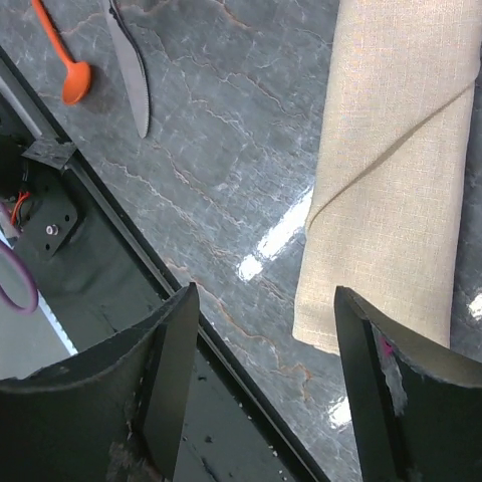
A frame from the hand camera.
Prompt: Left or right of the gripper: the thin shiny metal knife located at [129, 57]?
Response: left

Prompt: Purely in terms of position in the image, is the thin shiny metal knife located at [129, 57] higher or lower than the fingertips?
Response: higher

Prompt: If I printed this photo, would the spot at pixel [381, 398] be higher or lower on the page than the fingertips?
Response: lower

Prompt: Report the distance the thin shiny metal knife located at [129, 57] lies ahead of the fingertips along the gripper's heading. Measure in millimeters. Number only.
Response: 262

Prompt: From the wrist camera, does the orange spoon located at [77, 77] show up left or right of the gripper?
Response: left

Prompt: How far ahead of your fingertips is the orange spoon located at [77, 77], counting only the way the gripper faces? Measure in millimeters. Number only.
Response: 261

